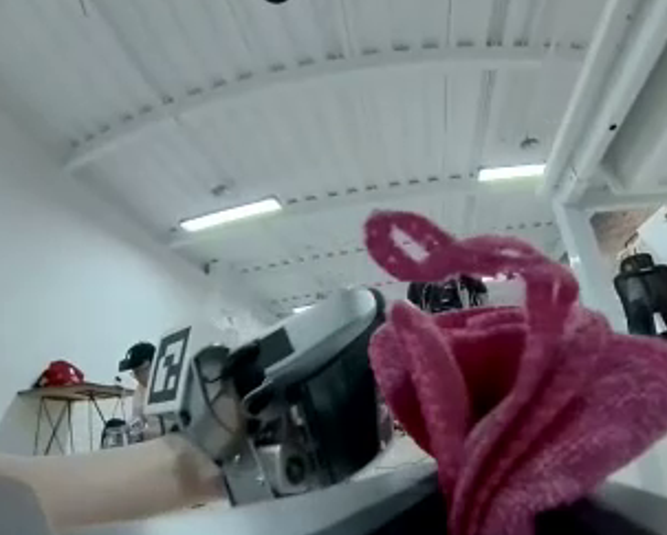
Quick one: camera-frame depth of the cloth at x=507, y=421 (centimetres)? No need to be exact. 7 centimetres.
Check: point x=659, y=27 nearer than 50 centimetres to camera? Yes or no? Yes
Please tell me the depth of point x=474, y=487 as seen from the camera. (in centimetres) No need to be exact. Its depth is about 7 centimetres.
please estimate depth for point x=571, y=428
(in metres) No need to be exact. 0.06 metres.
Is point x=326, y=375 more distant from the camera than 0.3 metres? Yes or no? No
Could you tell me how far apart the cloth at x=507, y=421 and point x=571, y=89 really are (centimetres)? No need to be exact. Estimated: 364 centimetres.
